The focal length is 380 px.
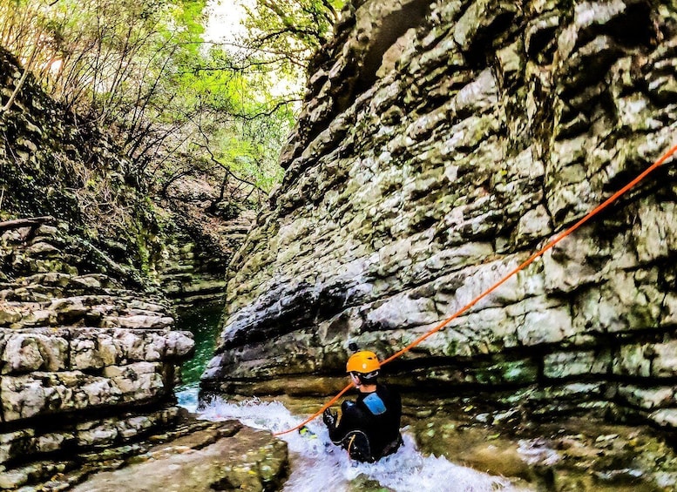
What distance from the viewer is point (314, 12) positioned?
12086mm

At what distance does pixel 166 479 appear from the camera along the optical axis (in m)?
4.76

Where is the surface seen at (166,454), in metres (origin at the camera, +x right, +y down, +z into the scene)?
(-2.56, 3.12, 5.66)

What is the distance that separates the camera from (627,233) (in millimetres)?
3781

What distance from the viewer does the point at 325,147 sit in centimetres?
1029

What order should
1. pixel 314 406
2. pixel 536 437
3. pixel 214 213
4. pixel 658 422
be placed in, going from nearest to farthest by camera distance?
pixel 658 422 → pixel 536 437 → pixel 314 406 → pixel 214 213

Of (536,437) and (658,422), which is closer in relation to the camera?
(658,422)

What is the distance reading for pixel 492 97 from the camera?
5.85m

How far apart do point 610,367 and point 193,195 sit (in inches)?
920

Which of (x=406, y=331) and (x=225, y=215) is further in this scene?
(x=225, y=215)

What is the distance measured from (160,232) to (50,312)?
37.3ft

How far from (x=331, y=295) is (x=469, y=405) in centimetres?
325

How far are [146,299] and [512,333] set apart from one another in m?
9.16

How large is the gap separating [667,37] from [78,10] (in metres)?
14.1

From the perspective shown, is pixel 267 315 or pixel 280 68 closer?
pixel 267 315

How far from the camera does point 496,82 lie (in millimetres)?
5840

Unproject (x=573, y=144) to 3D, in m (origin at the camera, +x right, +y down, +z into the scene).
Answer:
(2.69, -1.17, 4.34)

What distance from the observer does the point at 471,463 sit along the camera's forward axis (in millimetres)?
4230

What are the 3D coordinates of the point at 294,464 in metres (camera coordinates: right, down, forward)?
(-0.64, 3.23, 5.61)

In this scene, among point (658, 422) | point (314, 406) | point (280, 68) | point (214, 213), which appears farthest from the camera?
point (214, 213)

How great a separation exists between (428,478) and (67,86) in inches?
620

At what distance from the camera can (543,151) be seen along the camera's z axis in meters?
4.80

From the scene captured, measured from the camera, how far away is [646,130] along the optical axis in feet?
11.9
